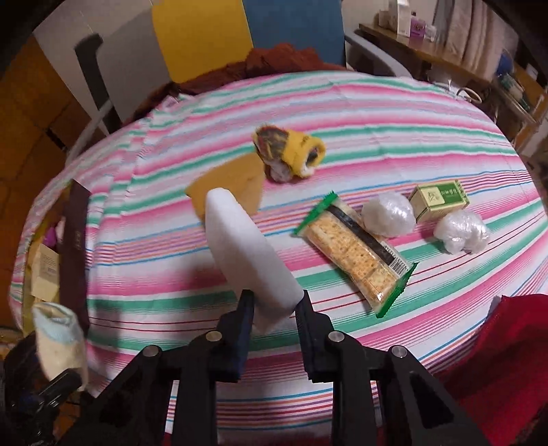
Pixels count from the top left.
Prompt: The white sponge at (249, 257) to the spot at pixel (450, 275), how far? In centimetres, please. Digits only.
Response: 19.8

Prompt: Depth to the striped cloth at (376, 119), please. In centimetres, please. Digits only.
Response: 24.8

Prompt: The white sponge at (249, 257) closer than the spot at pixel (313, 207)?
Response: yes

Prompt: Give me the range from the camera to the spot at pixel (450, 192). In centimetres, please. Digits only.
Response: 15.7

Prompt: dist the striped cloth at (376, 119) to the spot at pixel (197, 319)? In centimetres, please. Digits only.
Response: 34.4

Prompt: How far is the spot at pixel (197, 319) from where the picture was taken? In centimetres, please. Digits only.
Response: 17.6

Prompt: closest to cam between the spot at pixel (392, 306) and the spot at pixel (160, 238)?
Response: spot at pixel (392, 306)

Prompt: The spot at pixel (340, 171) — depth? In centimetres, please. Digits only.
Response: 22.1

